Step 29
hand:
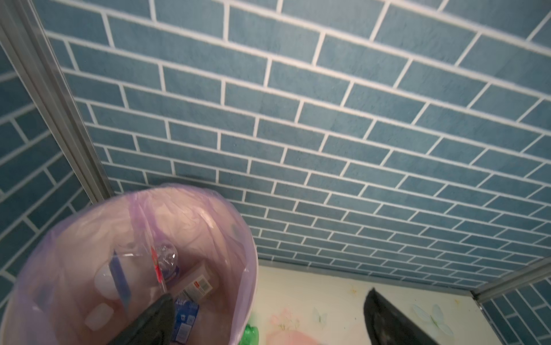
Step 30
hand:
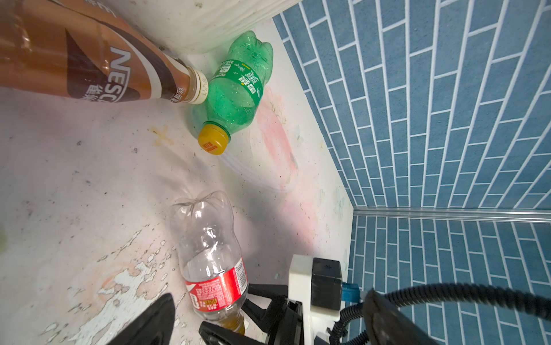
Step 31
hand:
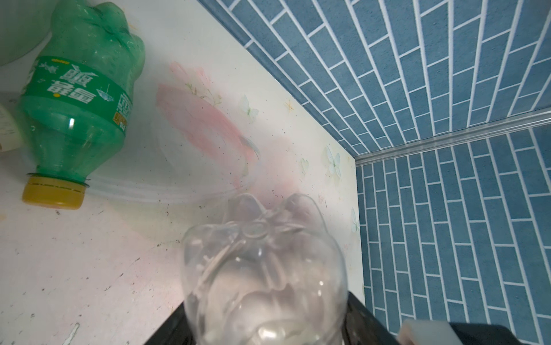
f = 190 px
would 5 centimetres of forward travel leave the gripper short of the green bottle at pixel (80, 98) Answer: Yes.
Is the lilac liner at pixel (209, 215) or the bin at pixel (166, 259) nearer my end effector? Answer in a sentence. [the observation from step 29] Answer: Among the lilac liner at pixel (209, 215) and the bin at pixel (166, 259), the end effector's fingertips are closer to the lilac liner.
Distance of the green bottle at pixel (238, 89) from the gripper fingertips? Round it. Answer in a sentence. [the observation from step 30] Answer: The green bottle at pixel (238, 89) is located 19 centimetres from the end effector's fingertips.
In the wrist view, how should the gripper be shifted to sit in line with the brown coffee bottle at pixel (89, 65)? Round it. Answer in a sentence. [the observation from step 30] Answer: To aim the arm at the brown coffee bottle at pixel (89, 65), jog it 10 centimetres left and 10 centimetres up.
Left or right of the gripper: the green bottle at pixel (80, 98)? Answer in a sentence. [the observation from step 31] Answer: The lateral correction needed for the green bottle at pixel (80, 98) is to the left.
